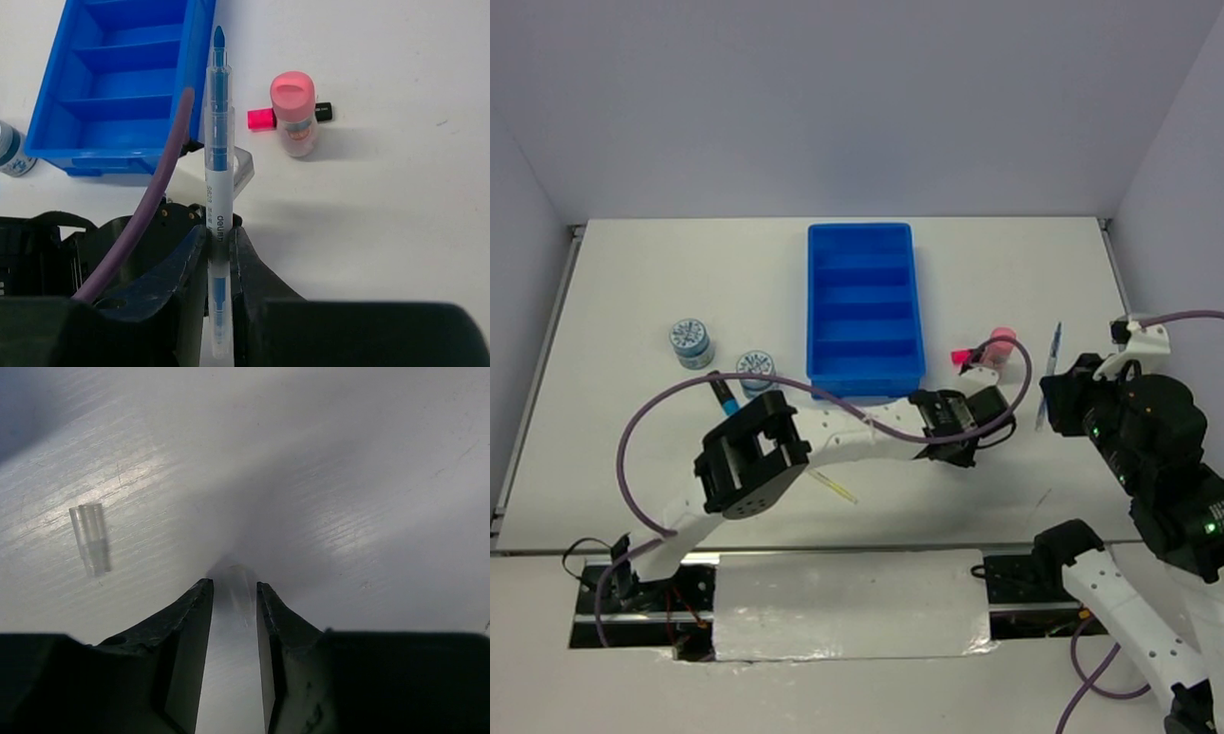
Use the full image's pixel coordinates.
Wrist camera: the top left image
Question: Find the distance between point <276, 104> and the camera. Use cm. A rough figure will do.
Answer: 36 cm.

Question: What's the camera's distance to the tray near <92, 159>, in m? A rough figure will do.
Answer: 0.43 m.

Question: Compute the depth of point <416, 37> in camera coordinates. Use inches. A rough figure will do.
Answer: 19 in.

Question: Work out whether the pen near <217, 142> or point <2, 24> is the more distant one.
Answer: Point <2, 24>.

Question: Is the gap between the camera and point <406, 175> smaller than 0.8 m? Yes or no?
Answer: Yes.

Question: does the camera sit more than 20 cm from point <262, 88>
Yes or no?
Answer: Yes.

